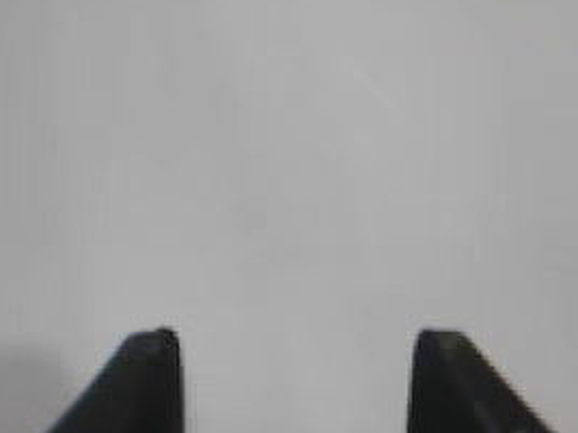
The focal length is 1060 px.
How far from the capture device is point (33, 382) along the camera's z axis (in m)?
0.284

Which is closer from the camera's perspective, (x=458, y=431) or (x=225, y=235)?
(x=458, y=431)

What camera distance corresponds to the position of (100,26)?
33.7 centimetres

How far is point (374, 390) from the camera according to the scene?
28.0cm

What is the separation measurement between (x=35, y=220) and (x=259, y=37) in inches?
3.56

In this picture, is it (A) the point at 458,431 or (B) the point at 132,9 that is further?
(B) the point at 132,9

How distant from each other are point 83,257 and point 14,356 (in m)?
0.033

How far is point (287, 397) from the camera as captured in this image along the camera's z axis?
28.0 centimetres

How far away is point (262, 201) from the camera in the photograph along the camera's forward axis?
30.6 centimetres

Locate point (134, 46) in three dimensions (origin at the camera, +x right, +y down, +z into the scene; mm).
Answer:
(-49, -54, 333)

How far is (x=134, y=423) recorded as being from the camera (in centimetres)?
9.6

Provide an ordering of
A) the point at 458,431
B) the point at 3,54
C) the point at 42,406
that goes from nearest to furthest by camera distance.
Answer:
the point at 458,431
the point at 42,406
the point at 3,54

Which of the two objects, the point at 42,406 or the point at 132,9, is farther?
the point at 132,9

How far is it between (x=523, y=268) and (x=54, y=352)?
12.9 cm

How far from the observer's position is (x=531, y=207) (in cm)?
30.3

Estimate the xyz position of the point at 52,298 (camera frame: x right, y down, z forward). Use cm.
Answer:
(-6.5, 2.2, 29.5)

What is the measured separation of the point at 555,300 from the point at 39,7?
0.606 feet

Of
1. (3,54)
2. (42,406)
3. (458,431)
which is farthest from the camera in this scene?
(3,54)

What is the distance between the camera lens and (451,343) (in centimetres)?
11.5

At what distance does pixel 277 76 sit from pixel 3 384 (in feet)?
0.396

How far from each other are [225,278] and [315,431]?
4.9 cm

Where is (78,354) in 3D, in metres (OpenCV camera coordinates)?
(-0.056, 0.037, 0.287)

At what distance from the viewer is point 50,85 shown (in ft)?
1.072
